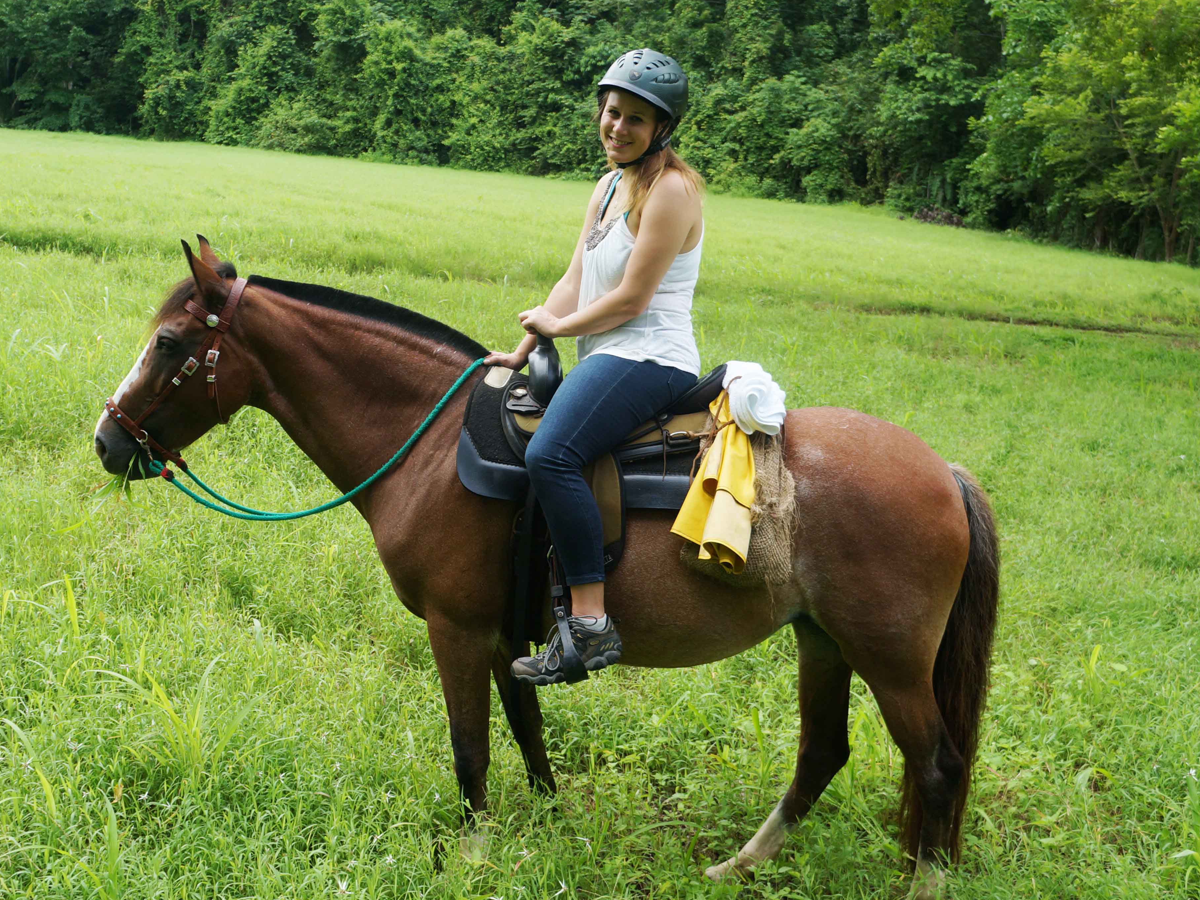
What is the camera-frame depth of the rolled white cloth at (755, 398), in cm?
305.9
